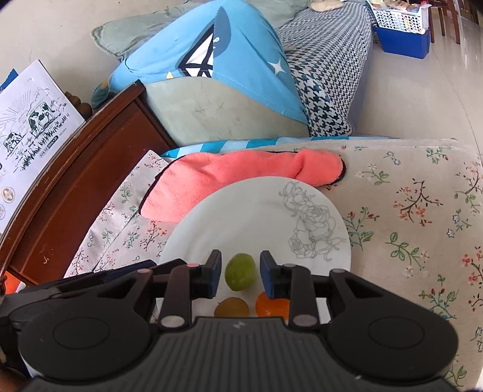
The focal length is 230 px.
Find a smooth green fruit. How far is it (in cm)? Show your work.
Pixel: (240, 273)
Edge pixels: (237, 253), (242, 290)
Size in the image = √((242 - 237)² + (290 - 253)²) = 37 px
Real size ≈ 3.2 cm
Distance = focal length · real size / size in the image = 230 · 3.2 / 37 = 19.9 cm
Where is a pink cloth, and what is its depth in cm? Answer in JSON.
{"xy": [195, 176], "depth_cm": 31.2}
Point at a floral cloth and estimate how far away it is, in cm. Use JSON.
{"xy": [408, 200], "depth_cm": 17.9}
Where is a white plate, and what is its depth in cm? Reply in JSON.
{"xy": [279, 215], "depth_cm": 23.2}
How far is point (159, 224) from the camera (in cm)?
32.9
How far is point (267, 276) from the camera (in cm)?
10.5
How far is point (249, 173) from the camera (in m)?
0.280
